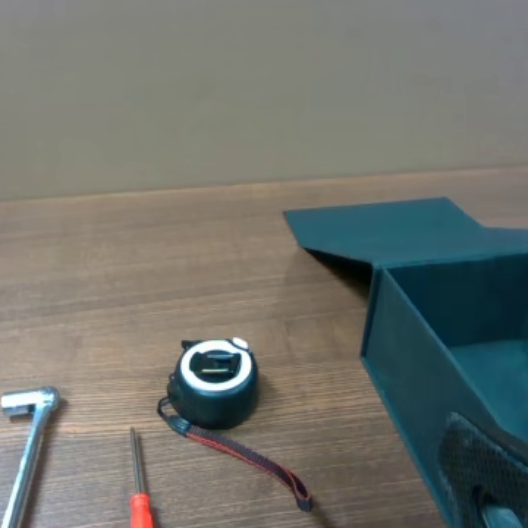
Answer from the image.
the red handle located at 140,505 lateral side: Left.
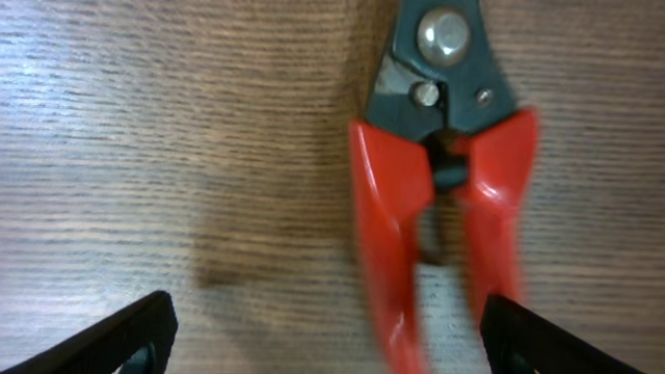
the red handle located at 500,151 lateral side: Right.
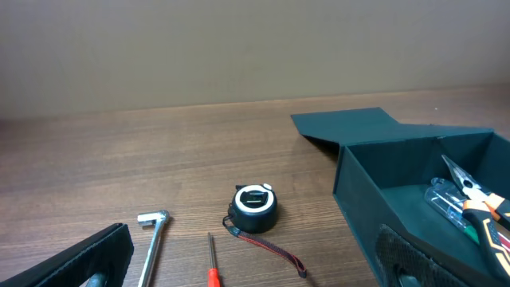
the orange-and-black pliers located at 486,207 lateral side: Right.
